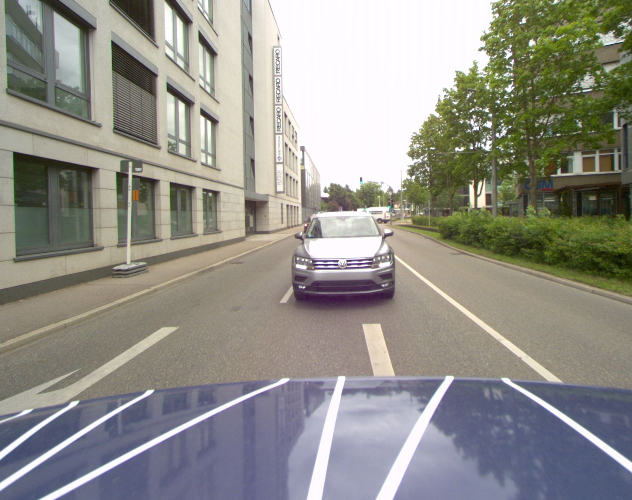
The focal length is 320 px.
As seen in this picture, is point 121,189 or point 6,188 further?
point 121,189

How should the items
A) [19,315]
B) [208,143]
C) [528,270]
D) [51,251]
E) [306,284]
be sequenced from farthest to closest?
[208,143] → [528,270] → [51,251] → [19,315] → [306,284]

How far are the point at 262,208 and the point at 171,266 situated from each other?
16353mm

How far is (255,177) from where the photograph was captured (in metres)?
26.7

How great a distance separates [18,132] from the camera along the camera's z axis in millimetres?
6392

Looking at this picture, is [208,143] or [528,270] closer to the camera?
[528,270]

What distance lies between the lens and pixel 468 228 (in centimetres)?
1308

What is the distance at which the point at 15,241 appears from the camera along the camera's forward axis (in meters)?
6.76

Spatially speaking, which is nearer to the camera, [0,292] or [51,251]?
[0,292]

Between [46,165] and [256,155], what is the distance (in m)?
20.6

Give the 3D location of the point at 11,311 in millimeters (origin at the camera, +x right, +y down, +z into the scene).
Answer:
(-5507, 1063, 6491)

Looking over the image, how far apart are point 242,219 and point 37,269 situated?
1304 cm

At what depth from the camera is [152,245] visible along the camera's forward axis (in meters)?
10.8

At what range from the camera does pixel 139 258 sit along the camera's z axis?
10.1m

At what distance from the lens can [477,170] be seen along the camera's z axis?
25.5 metres

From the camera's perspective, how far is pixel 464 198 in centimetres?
6563

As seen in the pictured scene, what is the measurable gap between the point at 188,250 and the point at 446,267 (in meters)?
9.68

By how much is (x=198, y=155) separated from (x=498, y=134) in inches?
757

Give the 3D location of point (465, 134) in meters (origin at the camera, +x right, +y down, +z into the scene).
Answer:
(11.62, -8.88, 22.98)

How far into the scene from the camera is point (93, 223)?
27.8 ft

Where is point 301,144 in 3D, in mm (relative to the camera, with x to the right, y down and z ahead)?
(-1965, -15981, 47382)

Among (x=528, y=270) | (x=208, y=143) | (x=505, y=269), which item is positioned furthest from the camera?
(x=208, y=143)

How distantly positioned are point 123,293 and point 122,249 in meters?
2.34
